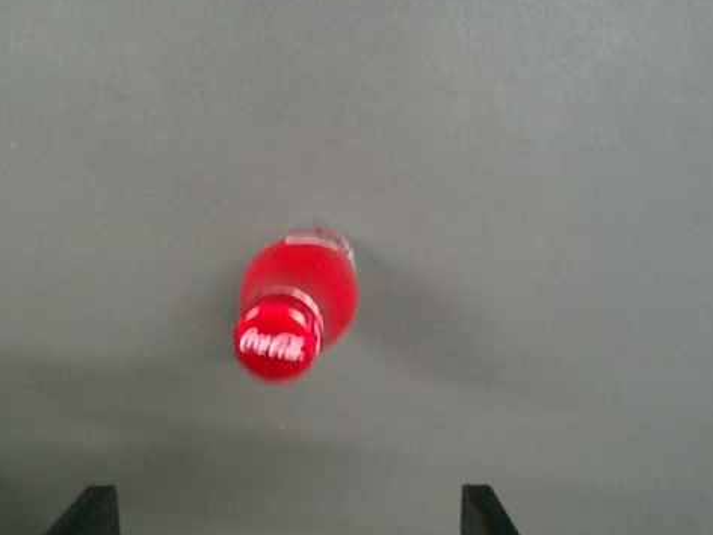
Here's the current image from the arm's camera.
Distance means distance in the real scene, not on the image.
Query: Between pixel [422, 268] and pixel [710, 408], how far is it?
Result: About 21 centimetres
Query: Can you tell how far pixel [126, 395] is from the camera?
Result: About 37 centimetres
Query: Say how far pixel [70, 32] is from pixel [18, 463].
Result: About 28 centimetres
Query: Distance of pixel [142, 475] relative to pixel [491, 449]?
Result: About 23 centimetres
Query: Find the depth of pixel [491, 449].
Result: About 38 centimetres
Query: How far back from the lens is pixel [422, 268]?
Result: About 36 centimetres
